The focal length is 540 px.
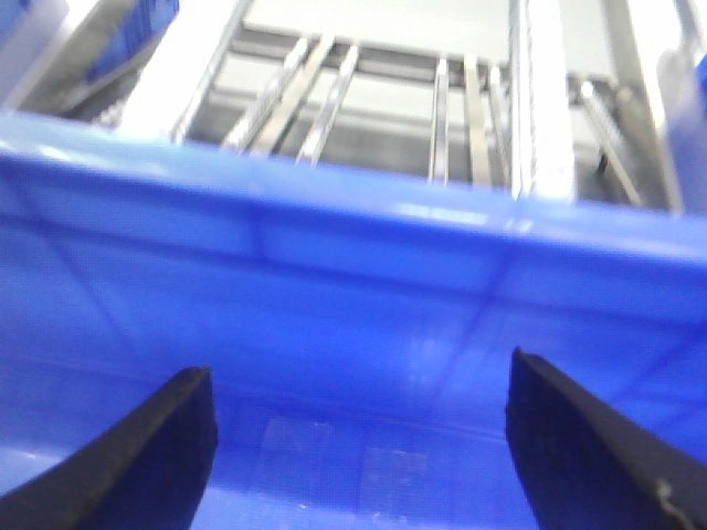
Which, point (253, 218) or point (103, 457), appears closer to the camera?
point (103, 457)

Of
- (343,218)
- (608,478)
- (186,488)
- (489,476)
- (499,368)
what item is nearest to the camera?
(608,478)

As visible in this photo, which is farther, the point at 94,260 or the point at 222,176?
the point at 94,260

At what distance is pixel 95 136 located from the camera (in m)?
0.150

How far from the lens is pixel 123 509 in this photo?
2.96 inches

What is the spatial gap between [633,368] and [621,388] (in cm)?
1.7

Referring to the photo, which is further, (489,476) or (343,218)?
(489,476)

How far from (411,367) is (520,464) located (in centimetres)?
10.3

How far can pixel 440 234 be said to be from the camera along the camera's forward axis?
14.3 cm

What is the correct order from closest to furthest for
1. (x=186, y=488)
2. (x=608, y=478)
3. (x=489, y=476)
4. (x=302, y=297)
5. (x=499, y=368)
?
(x=608, y=478) < (x=186, y=488) < (x=302, y=297) < (x=499, y=368) < (x=489, y=476)

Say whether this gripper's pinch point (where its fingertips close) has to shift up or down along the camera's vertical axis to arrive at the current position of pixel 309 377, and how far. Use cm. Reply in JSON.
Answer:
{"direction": "down", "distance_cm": 2.2}

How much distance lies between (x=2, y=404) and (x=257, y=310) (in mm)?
162

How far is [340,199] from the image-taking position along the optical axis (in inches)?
5.64

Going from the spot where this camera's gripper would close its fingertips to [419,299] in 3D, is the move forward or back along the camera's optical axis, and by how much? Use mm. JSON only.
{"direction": "forward", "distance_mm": 54}

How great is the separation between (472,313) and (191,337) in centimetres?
11.6

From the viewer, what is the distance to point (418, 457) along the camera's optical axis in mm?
261

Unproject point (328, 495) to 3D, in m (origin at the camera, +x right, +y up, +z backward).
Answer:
(-0.013, -0.111, -0.251)

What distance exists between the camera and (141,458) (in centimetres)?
8.2

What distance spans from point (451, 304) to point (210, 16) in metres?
0.397

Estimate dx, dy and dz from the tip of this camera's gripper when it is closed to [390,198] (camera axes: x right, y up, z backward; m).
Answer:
(0.008, 0.047, -0.027)

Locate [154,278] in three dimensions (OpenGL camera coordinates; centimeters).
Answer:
(-6.9, -0.8, -18.6)

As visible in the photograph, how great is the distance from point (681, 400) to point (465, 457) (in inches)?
3.99

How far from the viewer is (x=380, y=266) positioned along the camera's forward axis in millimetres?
159

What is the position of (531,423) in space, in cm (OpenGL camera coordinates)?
(3.3, -3.2, -10.4)

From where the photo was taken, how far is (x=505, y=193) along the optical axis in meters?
0.148

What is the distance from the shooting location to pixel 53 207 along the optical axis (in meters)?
0.160

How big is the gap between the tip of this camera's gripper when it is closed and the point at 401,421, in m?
0.159
